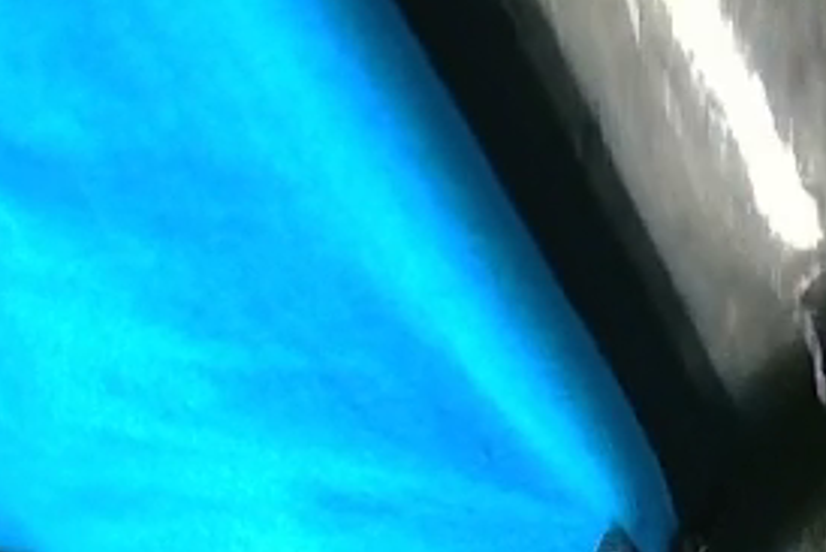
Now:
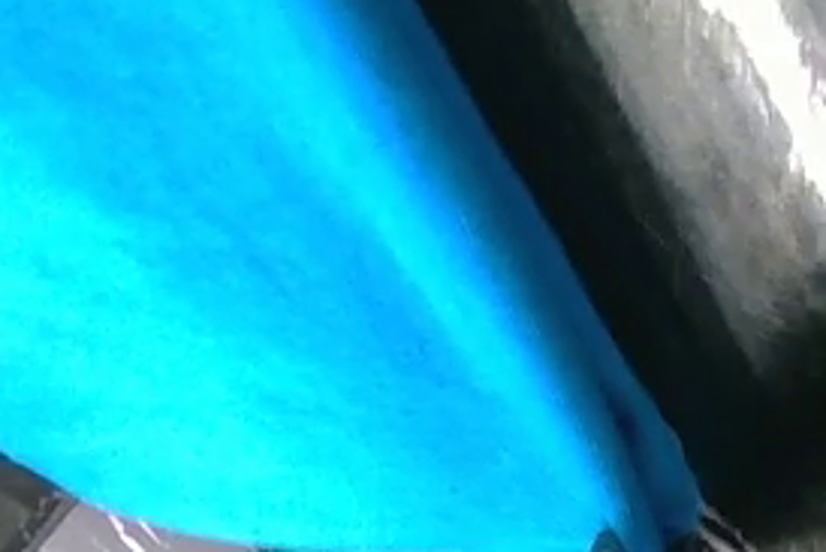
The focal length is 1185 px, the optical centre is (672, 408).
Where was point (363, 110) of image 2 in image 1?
[572, 467]
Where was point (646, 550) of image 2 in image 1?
on the gripper
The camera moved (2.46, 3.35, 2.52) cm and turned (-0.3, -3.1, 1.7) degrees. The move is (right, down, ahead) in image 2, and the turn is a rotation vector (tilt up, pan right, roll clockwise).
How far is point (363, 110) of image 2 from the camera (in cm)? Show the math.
Match in image 1: (572, 467)
Lens distortion: small
Corrected for the turn = (572, 467) rotated by (0.3, 3.1, -1.7) degrees = (638, 463)
Shift in y = 463 - 110 = 353 px
Pixels from centre = 463 - 408 = 55 px
Depth = (focal length * move down - pixels from centre * move ahead) / shift = (1185 * 3.35 - 55 * 2.52) / 353 = (3969.75 - 138.6) / 353 = 3831.15 / 353 = 10.9 cm
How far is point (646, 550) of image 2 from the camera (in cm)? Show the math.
Match in image 1: it moves with the camera, so can't triangulate
Estimated depth: about 13.8 cm
